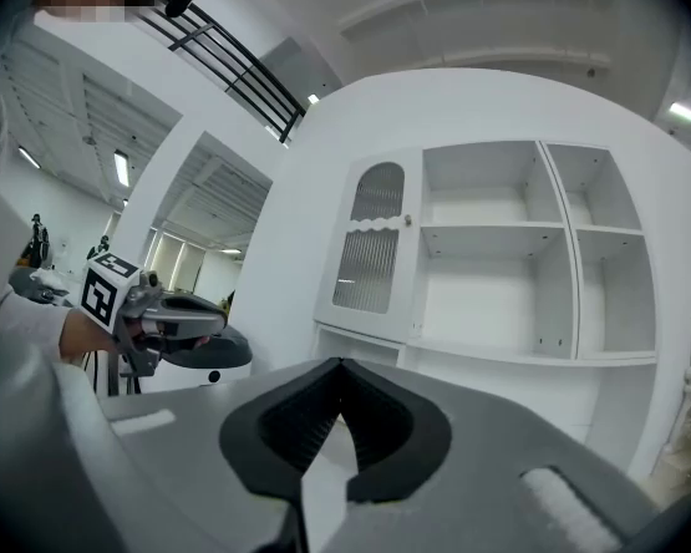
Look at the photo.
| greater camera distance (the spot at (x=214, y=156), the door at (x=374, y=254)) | the spot at (x=214, y=156) |
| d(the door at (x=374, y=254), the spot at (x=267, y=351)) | 87.1 centimetres |
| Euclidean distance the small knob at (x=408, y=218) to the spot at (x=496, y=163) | 42.8 centimetres |
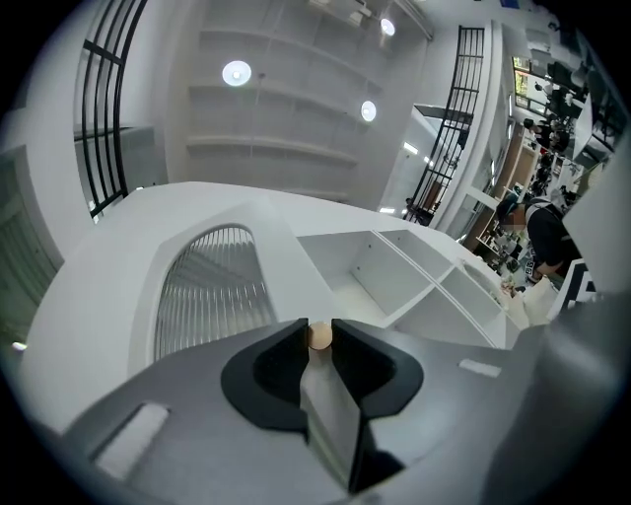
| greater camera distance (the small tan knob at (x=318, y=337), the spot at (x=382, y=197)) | the spot at (x=382, y=197) |
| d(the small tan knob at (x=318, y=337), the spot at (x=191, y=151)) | 458.7 centimetres |
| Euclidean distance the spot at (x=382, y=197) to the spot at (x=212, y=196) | 494.1 centimetres |
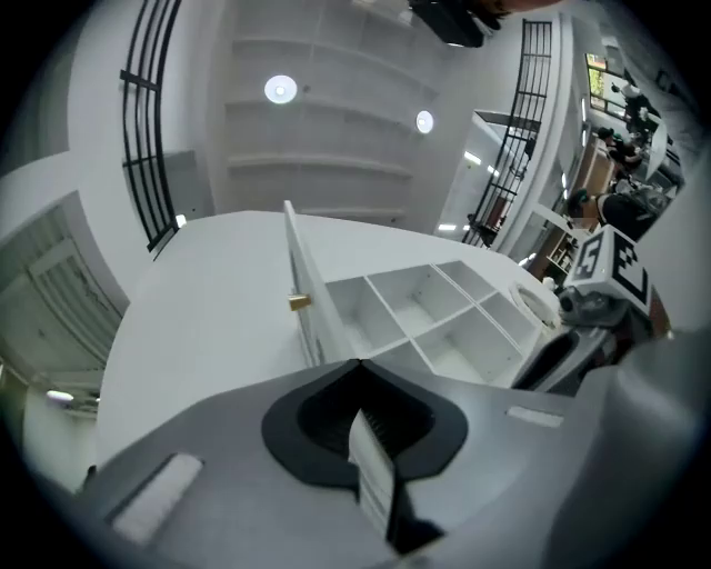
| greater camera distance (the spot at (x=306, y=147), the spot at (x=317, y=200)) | the spot at (x=317, y=200) |
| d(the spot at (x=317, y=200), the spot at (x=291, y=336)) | 423.3 centimetres |
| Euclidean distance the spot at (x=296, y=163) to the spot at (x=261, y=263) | 362.6 centimetres |
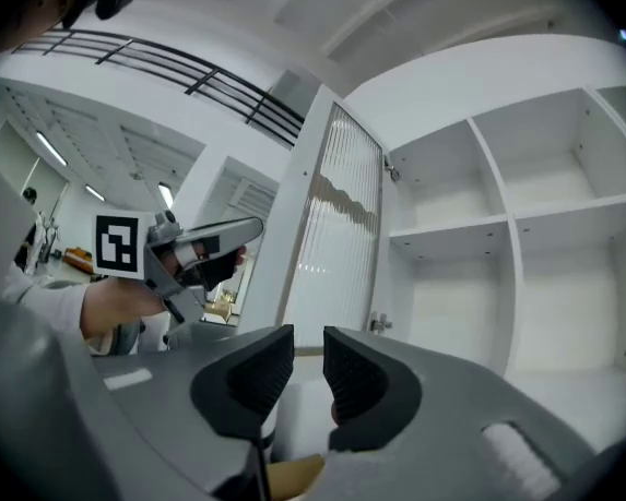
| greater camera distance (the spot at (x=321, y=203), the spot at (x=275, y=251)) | the spot at (x=321, y=203) |
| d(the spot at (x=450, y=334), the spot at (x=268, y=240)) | 54.8 centimetres |
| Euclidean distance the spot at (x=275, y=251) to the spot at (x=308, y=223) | 7.3 centimetres |
